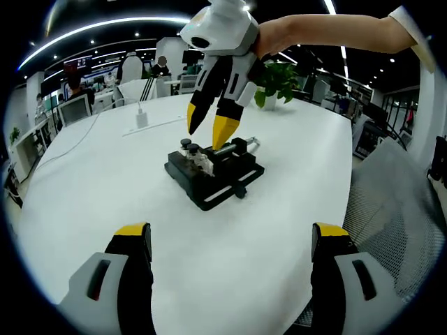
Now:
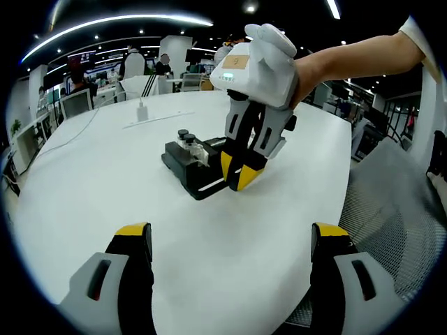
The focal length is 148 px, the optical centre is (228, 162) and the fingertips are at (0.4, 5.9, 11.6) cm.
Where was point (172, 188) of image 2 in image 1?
[177, 199]
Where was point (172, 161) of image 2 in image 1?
[176, 172]
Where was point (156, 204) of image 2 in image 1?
[159, 213]
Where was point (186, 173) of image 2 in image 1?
[191, 184]
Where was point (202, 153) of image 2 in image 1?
[206, 163]
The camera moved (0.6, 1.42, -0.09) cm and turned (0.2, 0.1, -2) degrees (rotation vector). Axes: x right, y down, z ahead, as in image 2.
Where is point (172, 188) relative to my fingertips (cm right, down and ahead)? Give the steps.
Same point in image 1: (177, 199)
Lens distortion: small
Without the rotation = (177, 199) rotated by (-0.2, -0.1, 2) degrees = (175, 198)
Parallax in y = 198 - 188 = 10 px
Pixels from centre = 198 - 162 = 36 px
Depth = (focal length × move down - pixels from centre × move ahead) / parallax = (148 × 1.42 - 36 × (-0.09)) / 10 = (210.16 - (-3.24)) / 10 = 213.4 / 10 = 21.3 cm
Right of the camera ≈ -8.7 cm
Down from the camera ≈ 4.0 cm
From the fingertips = (right, down, depth) - fingertips = (-8.7, 4.0, 21.3) - (0.4, 5.9, 11.6) = (-9.1, -1.9, 9.7) cm
Between the fingers? no
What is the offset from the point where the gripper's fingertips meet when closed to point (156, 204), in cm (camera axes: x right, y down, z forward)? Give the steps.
Same point in image 1: (159, 213)
Lens distortion: too large to triangulate
Estimated depth ≈ 18.1 cm
Right of the camera ≈ -10.0 cm
Down from the camera ≈ 5.8 cm
From the fingertips = (right, down, depth) - fingertips = (-10.0, 5.8, 18.1) - (0.4, 5.9, 11.6) = (-10.4, -0.1, 6.5) cm
Between the fingers? no
